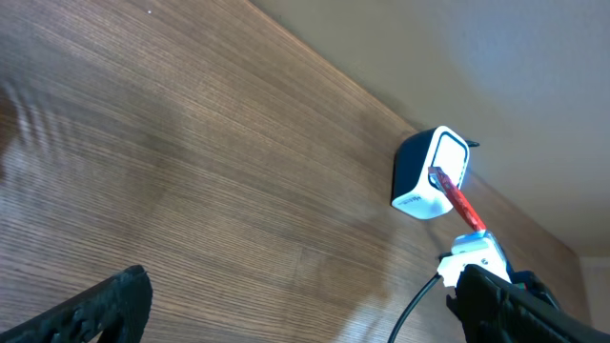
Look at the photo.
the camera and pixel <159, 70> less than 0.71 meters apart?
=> Yes
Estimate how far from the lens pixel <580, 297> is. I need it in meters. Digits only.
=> 0.820
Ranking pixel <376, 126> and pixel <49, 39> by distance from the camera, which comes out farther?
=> pixel <376, 126>
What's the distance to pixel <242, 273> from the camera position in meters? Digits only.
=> 0.311
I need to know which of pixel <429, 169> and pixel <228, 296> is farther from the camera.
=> pixel <429, 169>
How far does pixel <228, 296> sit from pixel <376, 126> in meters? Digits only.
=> 0.341
